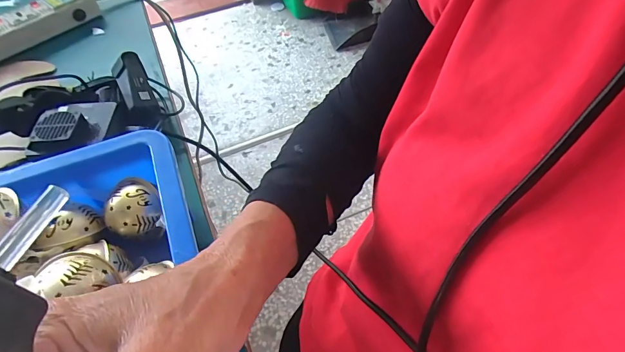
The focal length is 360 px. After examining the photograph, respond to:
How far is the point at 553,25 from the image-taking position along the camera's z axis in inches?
5.97

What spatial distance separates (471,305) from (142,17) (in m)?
0.607

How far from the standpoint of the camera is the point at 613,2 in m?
0.134

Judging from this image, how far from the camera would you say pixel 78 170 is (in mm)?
308

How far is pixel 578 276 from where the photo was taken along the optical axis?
149 mm

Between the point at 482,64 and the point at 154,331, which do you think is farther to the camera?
the point at 482,64

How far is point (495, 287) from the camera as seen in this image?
17.8 centimetres

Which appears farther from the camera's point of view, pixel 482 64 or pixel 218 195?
pixel 218 195

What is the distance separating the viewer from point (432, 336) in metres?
0.214

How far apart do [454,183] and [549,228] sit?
0.047 m

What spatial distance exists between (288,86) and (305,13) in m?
0.470

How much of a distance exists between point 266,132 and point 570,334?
1314 mm

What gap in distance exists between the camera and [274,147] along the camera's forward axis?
136.6 cm

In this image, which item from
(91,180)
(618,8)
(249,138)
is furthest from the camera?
(249,138)

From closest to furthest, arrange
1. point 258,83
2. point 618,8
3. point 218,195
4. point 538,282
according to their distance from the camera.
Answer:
point 618,8 < point 538,282 < point 218,195 < point 258,83

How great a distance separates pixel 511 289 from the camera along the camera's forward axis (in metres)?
0.172

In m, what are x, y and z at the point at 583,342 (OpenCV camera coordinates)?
(0.110, 0.068, 0.148)

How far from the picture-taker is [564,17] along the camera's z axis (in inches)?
5.85

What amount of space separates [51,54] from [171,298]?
0.509 m

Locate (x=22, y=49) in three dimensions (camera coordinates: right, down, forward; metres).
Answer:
(-0.400, -0.174, 0.499)

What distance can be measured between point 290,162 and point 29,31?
0.479m

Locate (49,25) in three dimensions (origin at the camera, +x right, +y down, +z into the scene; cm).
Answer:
(-37.5, -21.4, 51.5)

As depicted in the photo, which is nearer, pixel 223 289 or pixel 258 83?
pixel 223 289
